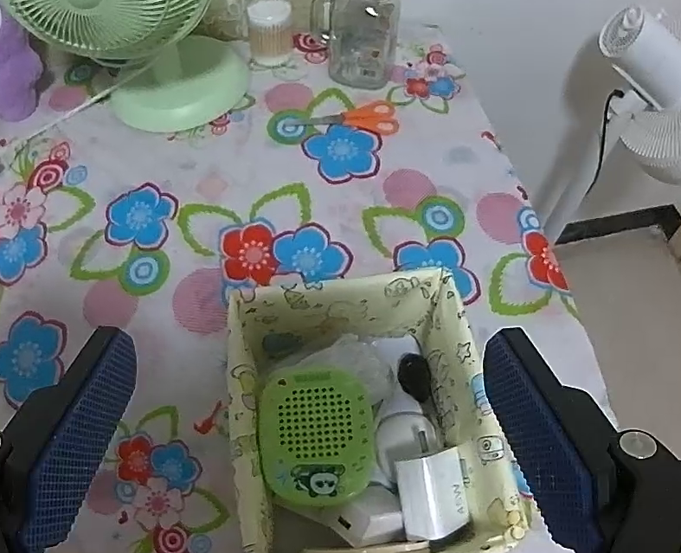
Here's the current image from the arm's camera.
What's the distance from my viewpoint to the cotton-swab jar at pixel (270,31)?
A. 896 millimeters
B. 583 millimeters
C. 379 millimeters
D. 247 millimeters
B
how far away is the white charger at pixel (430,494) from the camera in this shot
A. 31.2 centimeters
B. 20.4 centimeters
A
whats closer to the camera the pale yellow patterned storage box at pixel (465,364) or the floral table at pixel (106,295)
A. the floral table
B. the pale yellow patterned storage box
B
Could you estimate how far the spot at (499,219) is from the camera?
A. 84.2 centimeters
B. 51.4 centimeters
B
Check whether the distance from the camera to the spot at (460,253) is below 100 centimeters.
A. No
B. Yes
B
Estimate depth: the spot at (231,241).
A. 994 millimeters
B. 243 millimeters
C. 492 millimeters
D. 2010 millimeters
C
